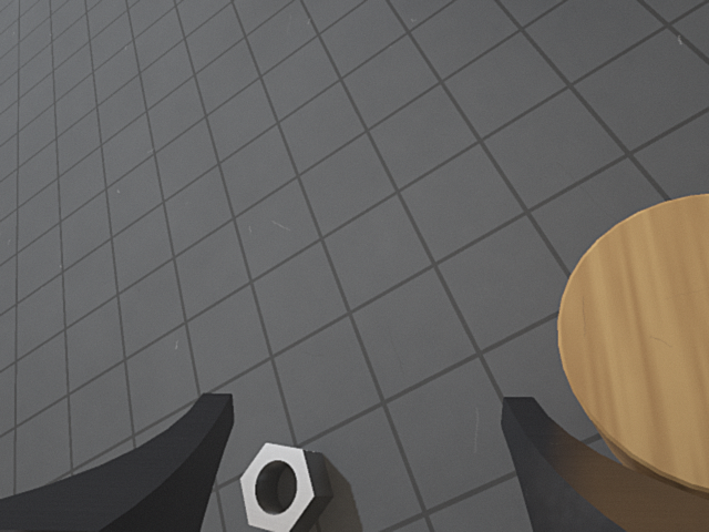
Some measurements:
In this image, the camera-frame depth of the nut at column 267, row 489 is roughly 18.6 centimeters.
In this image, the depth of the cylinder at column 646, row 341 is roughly 8.6 centimeters.
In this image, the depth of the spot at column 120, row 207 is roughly 29.5 centimeters.
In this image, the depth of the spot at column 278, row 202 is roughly 24.2 centimeters.
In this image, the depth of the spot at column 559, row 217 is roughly 18.1 centimeters.
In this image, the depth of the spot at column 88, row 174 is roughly 32.1 centimeters.
